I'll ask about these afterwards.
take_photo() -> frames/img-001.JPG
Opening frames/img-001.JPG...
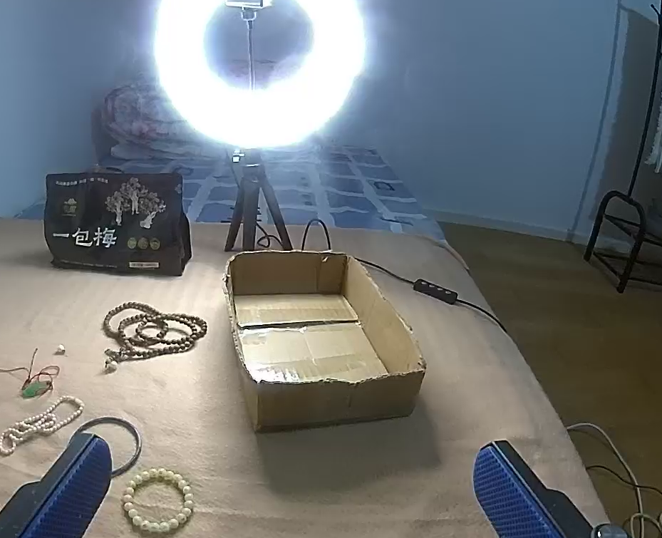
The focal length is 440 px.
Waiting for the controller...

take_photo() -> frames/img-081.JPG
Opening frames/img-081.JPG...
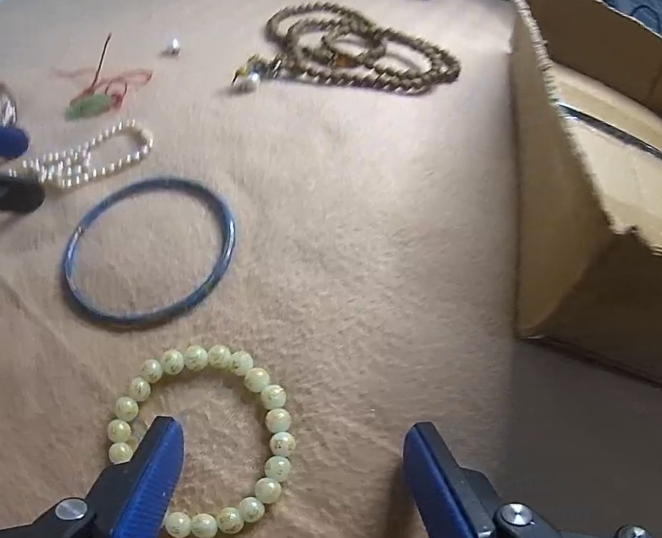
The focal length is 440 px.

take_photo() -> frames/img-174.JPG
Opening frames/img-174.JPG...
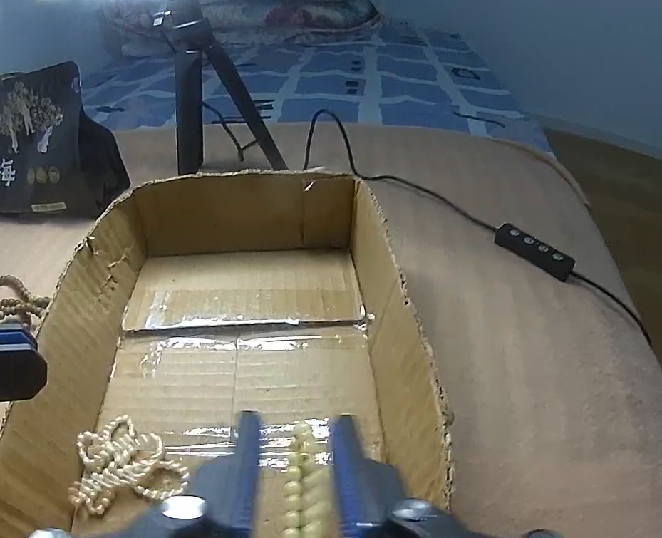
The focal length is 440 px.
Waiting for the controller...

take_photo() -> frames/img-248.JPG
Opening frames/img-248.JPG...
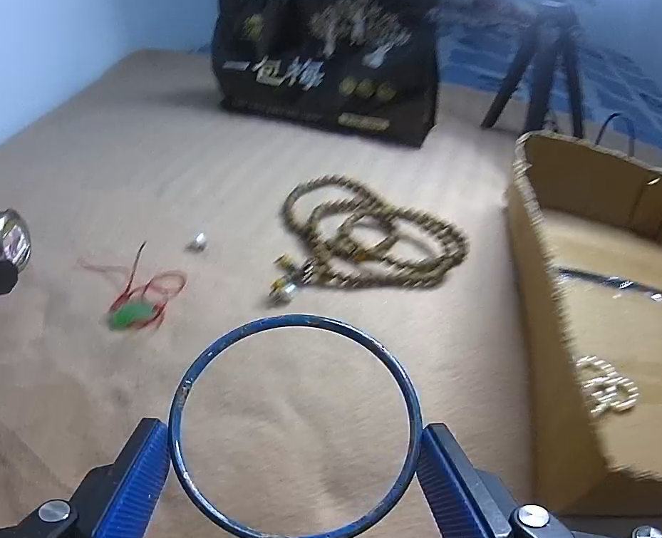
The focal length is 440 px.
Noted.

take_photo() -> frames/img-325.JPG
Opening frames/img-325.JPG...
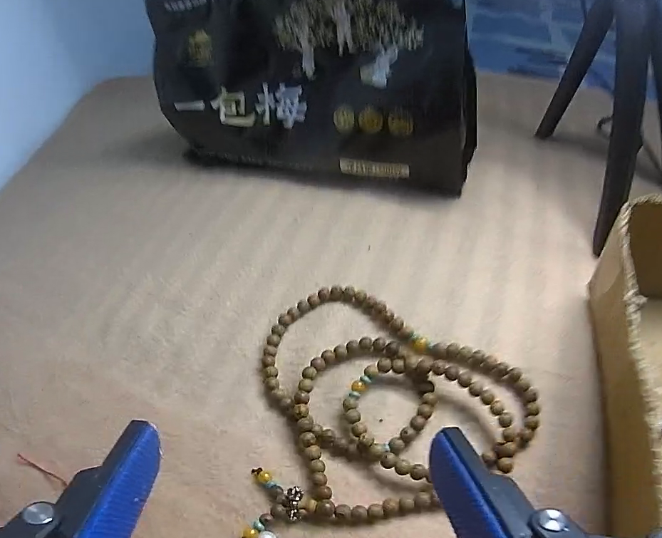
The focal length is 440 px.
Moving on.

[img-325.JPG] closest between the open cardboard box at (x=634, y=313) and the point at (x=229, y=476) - The open cardboard box at (x=634, y=313).
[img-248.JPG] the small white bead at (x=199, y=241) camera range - 28.9 cm.
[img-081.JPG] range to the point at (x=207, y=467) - 11.6 cm.
